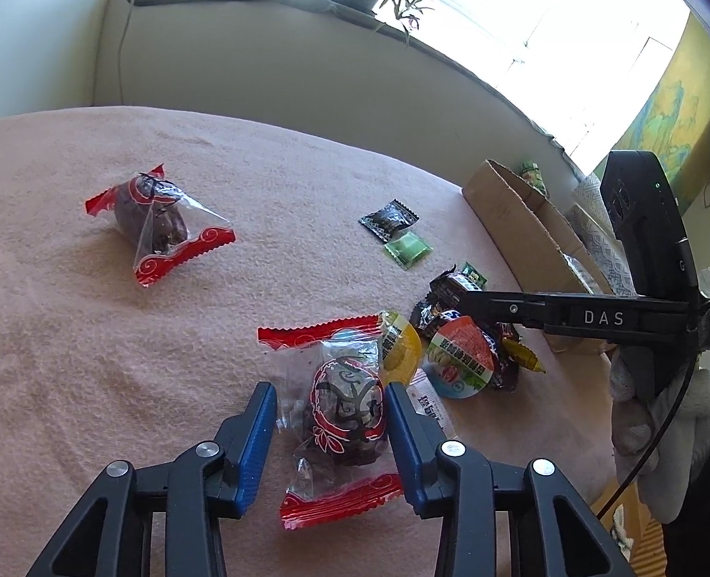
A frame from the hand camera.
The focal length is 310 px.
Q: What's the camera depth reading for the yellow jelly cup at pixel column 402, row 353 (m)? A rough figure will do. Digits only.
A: 0.15
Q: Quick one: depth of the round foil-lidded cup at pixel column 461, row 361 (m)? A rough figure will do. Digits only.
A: 0.16
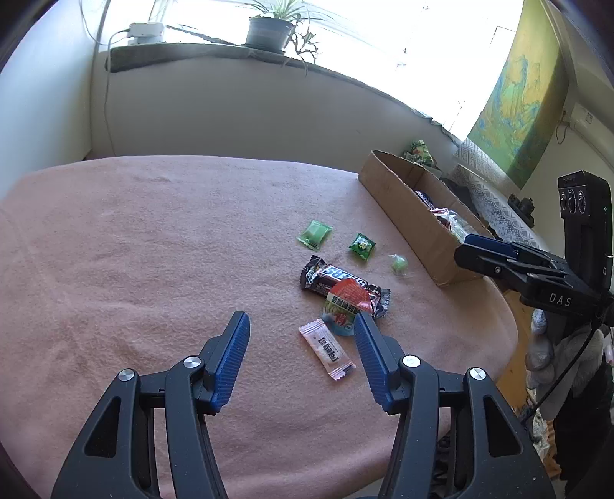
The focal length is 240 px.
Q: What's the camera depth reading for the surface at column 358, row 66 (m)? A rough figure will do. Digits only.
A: 1.17
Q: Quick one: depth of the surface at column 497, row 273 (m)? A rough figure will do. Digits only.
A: 0.13
